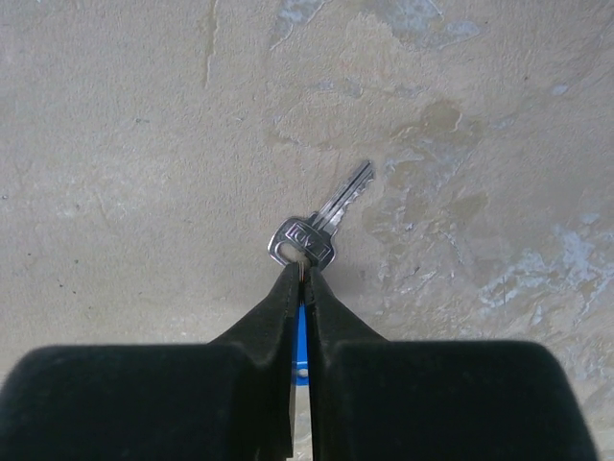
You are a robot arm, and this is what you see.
What is the depth value of point <550, 40>, in centimetres? A rough figure will do. Return JSON.
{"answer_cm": 13}
Camera-to-point <368, 361> range, in centimetres? A rough figure will do. Return JSON.
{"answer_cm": 3}
I want to know how far point <403, 63> is from the camera. [centimetres] A rough figure will do. Return JSON.
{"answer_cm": 13}
Tell me the distance from the camera to point <204, 326>. [centimetres] A rough figure will do. Return JSON.
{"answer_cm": 16}
How far away does point <133, 280> sit from the point where this was shot, in centimetres? A rough figure will do. Return JSON.
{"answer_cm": 16}
Can you tell how far point <574, 113> is from the camera, in centimetres? A rough figure will do. Return JSON.
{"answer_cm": 14}
How far into the scene is point <124, 73>, counting from the camera, in centimetres? A rough figure will do. Return JSON.
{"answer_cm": 13}
